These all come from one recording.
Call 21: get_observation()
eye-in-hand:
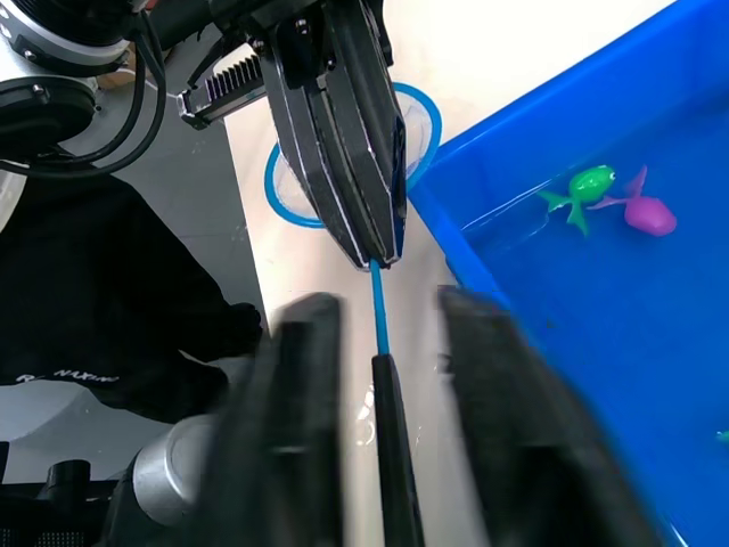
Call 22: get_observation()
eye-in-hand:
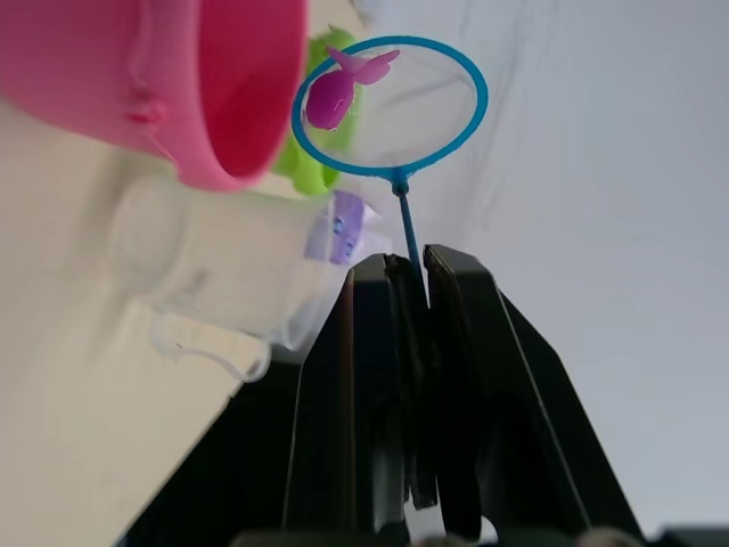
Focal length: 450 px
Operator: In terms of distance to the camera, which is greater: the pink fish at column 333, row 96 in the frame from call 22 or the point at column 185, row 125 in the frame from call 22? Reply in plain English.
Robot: Farther: the pink fish at column 333, row 96 in the frame from call 22
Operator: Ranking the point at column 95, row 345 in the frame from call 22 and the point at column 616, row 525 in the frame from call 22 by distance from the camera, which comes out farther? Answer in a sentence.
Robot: My answer is the point at column 95, row 345 in the frame from call 22.
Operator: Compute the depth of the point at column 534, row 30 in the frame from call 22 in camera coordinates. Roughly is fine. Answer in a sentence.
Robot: I'd estimate 629 mm.
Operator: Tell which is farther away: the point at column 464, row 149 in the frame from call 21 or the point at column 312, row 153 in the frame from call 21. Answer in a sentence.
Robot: The point at column 464, row 149 in the frame from call 21 is the farther one.
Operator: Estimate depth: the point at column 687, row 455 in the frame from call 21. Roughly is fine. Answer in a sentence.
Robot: It's 180 mm away.
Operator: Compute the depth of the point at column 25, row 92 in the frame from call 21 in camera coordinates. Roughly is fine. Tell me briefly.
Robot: 231 mm or so.
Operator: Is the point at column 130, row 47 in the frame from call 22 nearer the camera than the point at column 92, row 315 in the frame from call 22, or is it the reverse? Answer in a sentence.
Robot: The point at column 130, row 47 in the frame from call 22 is the nearer one.
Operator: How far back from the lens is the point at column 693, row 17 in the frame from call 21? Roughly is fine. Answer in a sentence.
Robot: The point at column 693, row 17 in the frame from call 21 sits about 215 mm away.
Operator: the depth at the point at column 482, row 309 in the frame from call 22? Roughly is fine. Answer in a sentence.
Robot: That's 67 mm.
